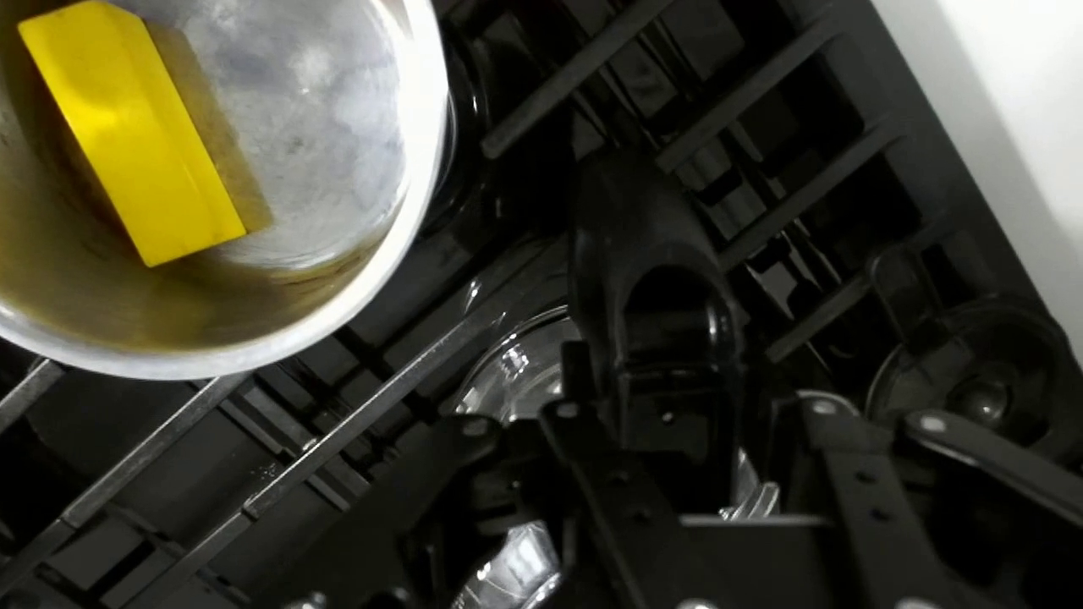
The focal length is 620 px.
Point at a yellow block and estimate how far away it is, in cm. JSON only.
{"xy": [126, 128], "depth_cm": 20.6}
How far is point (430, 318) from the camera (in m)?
0.30
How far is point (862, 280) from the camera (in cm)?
26.5
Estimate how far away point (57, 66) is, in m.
0.20
